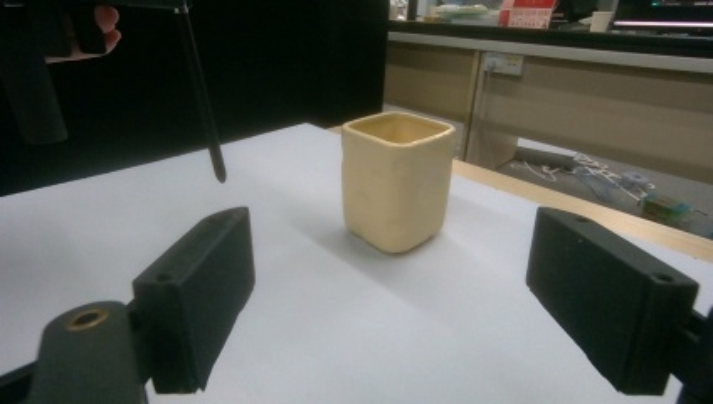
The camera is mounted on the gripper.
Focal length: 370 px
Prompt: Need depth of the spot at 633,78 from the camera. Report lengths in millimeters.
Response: 1285 millimeters.

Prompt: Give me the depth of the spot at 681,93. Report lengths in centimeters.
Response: 122 centimeters.

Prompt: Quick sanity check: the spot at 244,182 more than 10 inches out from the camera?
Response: Yes.

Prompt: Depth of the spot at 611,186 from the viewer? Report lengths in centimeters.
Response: 192 centimeters.

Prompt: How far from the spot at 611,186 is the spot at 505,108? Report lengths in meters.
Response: 0.82 meters.

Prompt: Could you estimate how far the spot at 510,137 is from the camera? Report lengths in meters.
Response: 2.02 meters.

